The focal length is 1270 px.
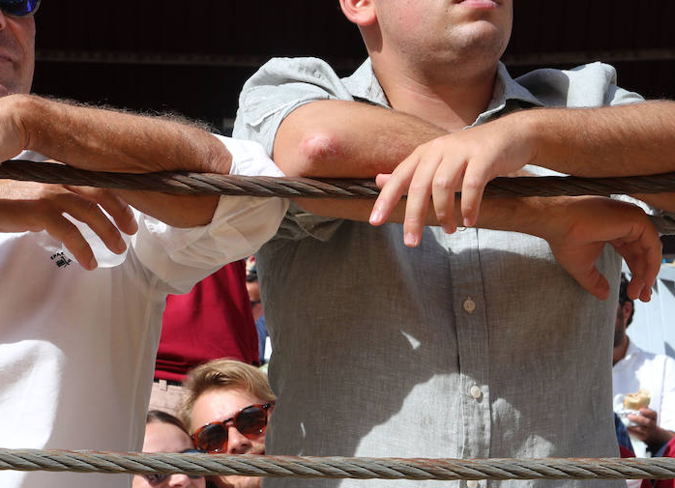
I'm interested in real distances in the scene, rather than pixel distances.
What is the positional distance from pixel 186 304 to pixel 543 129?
2531 millimetres

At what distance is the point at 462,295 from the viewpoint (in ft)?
6.52

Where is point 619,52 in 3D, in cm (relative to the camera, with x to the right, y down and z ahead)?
(398, -270, 1818)

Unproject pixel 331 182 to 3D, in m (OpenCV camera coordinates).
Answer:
(-0.01, -0.08, 1.68)

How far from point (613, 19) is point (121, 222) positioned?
16959 millimetres

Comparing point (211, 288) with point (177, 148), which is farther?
point (211, 288)

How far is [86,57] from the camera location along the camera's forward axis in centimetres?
1739

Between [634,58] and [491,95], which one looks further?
[634,58]

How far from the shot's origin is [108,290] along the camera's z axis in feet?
6.63

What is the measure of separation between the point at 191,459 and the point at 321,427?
0.52 m

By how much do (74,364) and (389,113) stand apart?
624 mm

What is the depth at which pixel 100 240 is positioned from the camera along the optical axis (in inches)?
77.7

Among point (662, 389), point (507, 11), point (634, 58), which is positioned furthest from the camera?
point (634, 58)

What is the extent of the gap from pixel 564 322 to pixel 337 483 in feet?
1.47

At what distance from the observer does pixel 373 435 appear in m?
1.93

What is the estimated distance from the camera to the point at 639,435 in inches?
186

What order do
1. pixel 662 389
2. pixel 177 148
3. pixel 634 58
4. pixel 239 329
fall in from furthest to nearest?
pixel 634 58 → pixel 662 389 → pixel 239 329 → pixel 177 148

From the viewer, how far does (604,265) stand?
2.11 metres

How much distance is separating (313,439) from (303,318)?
7.8 inches

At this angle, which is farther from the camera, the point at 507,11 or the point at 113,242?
the point at 507,11

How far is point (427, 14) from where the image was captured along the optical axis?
84.0 inches

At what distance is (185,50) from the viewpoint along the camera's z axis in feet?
57.7

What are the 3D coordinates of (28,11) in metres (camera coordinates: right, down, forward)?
(-0.58, -0.43, 2.34)
